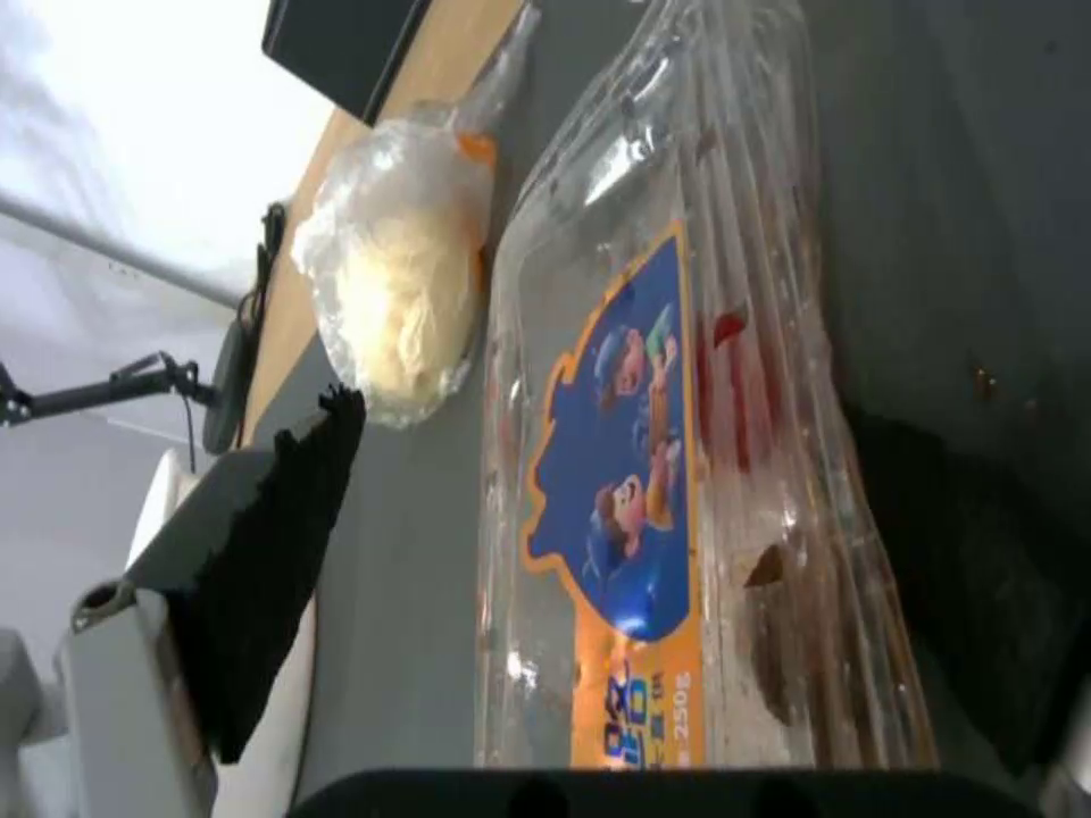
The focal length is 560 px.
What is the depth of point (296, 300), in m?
0.600
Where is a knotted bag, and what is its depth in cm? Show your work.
Position in the image: (392, 308)
Opposite edges: (319, 190), (490, 222)
Size in the image = √((490 − 319)² + (222 − 190)²) = 174 px
Real size ≈ 8.2 cm
Depth = focal length × real size / size in the image = 560 × 8.2 / 174 = 26.4 cm
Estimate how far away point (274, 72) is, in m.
0.642
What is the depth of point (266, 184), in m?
0.759
